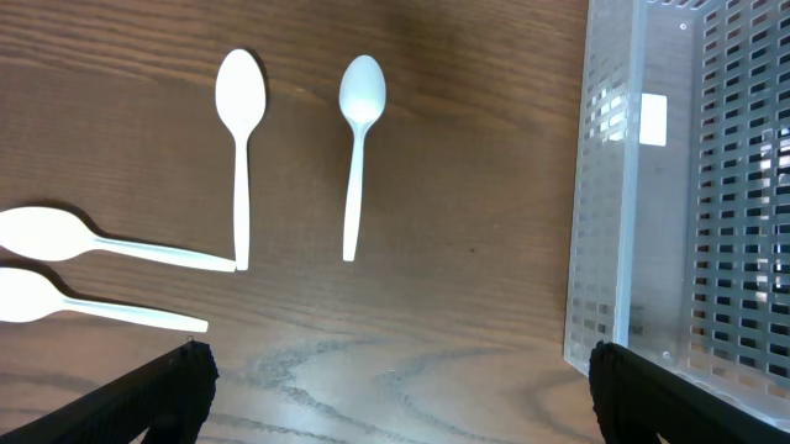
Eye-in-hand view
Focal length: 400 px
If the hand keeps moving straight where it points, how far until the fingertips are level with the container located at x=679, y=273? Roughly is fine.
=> 22 centimeters
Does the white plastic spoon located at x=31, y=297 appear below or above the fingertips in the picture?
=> above
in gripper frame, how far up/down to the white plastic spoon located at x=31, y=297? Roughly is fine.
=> down by 10 centimeters
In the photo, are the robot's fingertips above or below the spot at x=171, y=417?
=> above
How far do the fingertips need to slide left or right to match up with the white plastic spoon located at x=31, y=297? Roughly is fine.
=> left by 27 centimeters
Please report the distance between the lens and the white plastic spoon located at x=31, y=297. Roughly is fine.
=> 29 centimeters
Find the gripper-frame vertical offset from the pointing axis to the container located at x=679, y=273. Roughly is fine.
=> down by 12 centimeters
